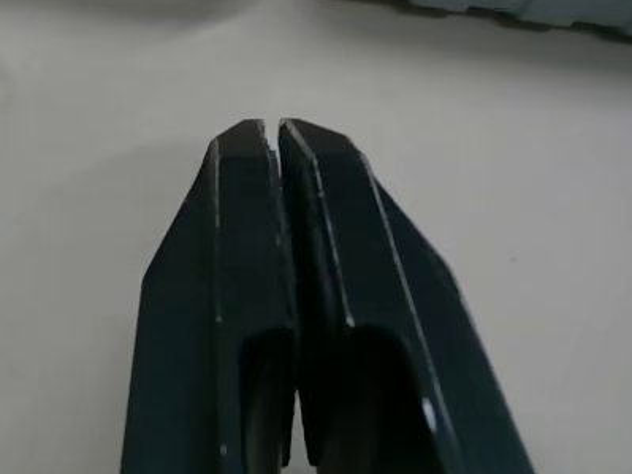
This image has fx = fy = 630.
In this photo, does pixel <363, 51> lie less than 6 cm from the point the shot was taken from? Return JSON.
Answer: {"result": false}
In this image, is pixel <205, 19> over 8 cm away from the camera? Return JSON.
Answer: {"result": true}
Depth estimate for pixel <613, 5>, please. In centimeters, please. Round it. Return JSON.
Answer: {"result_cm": 16}
